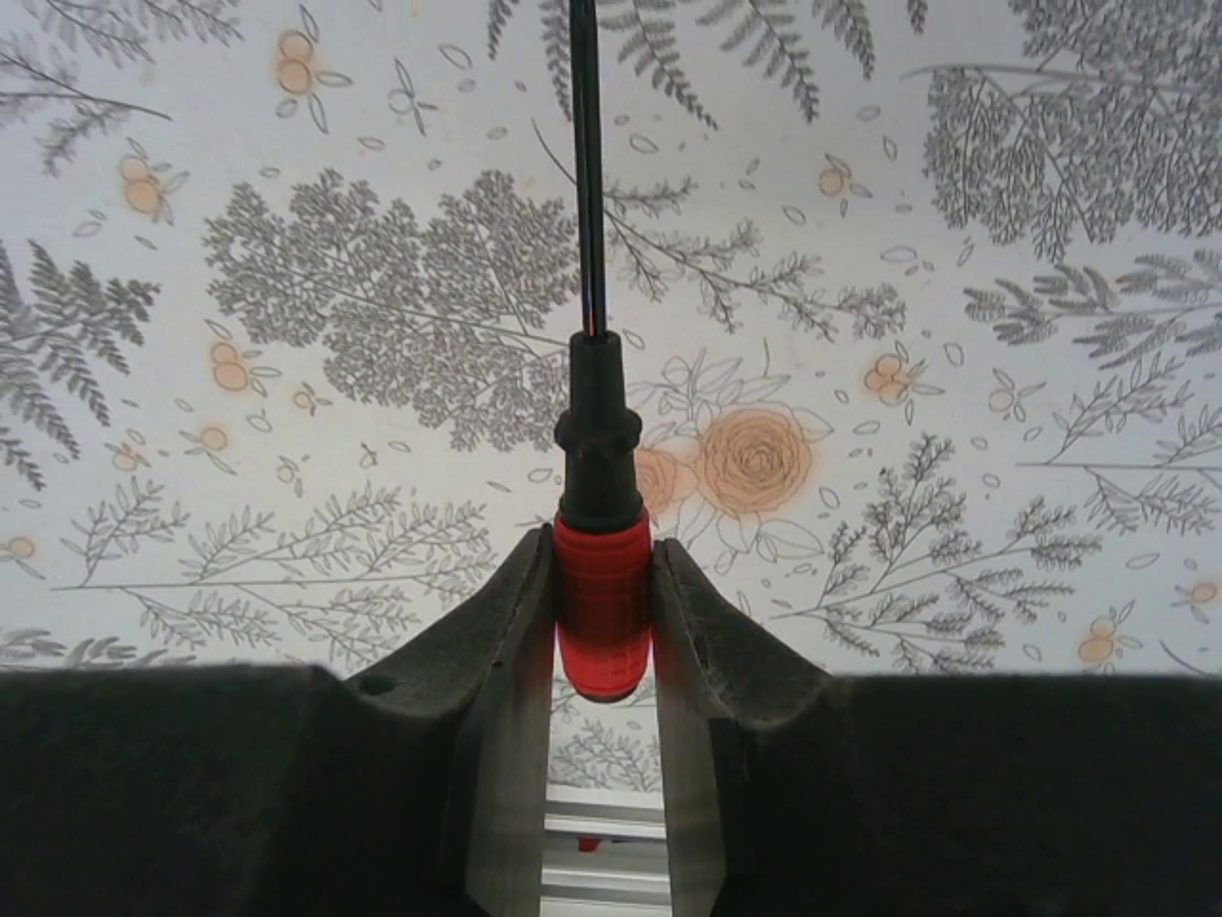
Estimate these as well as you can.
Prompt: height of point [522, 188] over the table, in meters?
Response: 0.000 meters

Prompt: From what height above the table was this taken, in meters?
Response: 0.244 meters

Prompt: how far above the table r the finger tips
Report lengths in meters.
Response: 0.110 meters

